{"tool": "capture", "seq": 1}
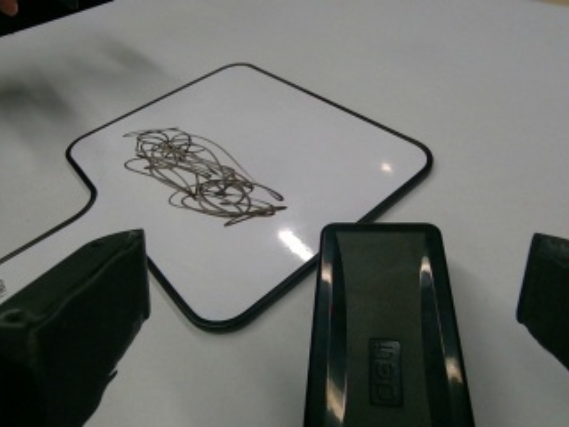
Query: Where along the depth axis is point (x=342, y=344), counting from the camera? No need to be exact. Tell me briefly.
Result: Somewhere near 0.13 m.
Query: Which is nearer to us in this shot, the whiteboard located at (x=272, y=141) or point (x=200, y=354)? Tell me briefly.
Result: Point (x=200, y=354) is closer.
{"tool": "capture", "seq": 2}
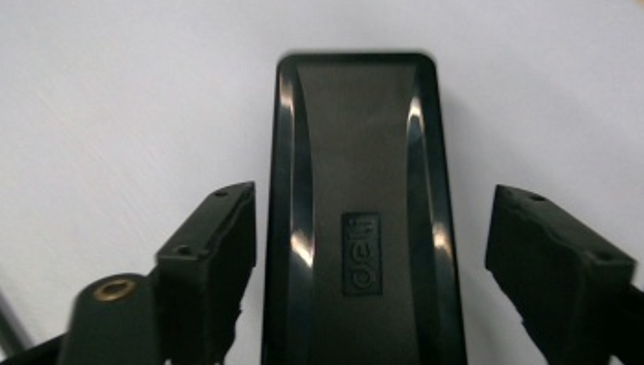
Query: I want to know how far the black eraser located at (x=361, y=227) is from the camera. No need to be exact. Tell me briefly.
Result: Approximately 0.10 m.
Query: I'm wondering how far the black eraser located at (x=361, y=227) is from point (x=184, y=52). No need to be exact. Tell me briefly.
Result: Around 0.11 m, point to point.
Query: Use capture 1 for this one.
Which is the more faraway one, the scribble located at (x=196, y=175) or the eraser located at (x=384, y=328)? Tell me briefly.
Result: The scribble is farther.
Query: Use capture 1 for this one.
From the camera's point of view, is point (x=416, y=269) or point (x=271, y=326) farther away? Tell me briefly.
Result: Point (x=271, y=326) lies farther out.
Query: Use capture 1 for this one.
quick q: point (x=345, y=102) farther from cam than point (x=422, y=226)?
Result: Yes.
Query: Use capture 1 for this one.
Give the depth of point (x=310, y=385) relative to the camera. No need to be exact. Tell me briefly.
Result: About 0.12 m from the camera.
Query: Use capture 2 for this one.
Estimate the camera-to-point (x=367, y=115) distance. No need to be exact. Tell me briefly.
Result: Its depth is about 0.11 m.
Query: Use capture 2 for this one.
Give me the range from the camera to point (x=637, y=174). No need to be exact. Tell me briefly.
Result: It's about 0.13 m away.
